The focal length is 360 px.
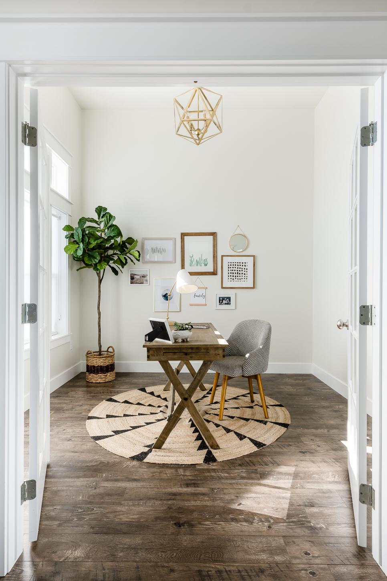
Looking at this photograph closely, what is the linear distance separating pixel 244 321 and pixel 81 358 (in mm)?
2554

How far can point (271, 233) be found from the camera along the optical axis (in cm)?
500

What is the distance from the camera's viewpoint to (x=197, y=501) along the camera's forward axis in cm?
199

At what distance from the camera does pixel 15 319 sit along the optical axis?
152cm

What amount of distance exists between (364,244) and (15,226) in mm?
1550

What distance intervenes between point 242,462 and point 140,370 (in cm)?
287

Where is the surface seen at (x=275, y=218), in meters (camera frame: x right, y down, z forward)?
(1.14, -0.99, 5.00)

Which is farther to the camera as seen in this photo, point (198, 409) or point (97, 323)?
point (97, 323)

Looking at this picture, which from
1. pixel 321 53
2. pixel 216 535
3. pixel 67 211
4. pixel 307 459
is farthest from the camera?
pixel 67 211

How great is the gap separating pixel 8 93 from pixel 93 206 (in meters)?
3.69

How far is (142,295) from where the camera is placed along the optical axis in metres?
5.05

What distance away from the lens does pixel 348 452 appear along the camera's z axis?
2.22m

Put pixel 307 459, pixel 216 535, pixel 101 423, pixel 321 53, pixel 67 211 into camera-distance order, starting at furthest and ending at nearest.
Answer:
pixel 67 211
pixel 101 423
pixel 307 459
pixel 216 535
pixel 321 53

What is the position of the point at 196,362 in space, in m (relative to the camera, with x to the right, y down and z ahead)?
(0.04, 1.01, 5.08)

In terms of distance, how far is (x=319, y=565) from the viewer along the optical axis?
1.53 metres

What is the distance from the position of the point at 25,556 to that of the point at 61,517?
28 cm

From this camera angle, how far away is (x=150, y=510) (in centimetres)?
191

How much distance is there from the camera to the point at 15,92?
1.54 metres

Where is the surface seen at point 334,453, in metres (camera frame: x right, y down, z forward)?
(1.00, 1.15, 2.57)

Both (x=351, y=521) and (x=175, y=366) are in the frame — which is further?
(x=175, y=366)

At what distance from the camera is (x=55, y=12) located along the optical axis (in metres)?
1.45

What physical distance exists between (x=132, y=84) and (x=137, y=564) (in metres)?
2.08

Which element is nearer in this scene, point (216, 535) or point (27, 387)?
point (216, 535)
